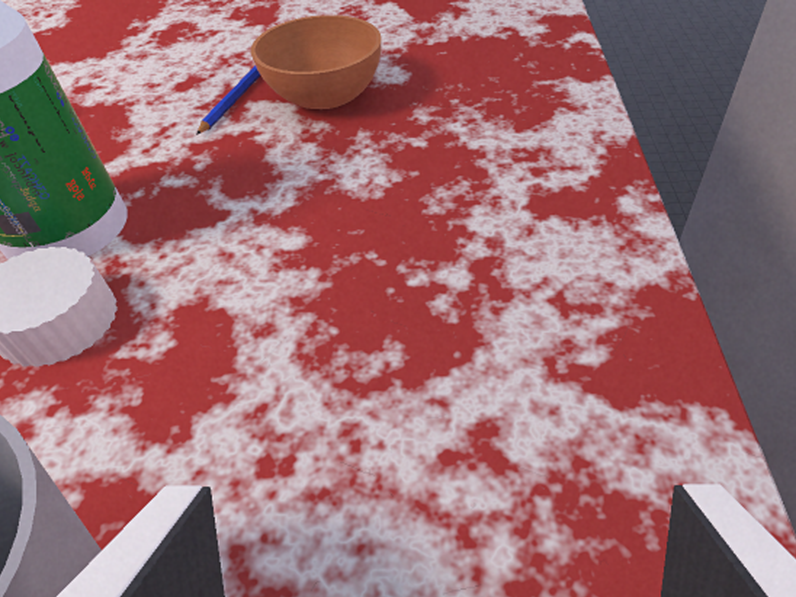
[request] Robot, is the bottle under 50 centimetres from your finger tips? Answer yes or no.
[reply] yes
[request] My camera shows the bowl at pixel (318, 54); should I move up or down in this frame to point straight at it?
[reply] up
[request] Which way should I jog the tool to line it up with the cap, left or right?
[reply] left
[request] Tell me the distance from the viewpoint to the bowl. (in cm)
[reply] 43.8
[request] Tell me how the hand must move, in its own frame, to be at the pencil. (in cm) Positive means right and down and forward.
[reply] (-14.9, -11.0, +35.9)
[request] In order to align with the bowl, should the arm translate left or right?
[reply] left
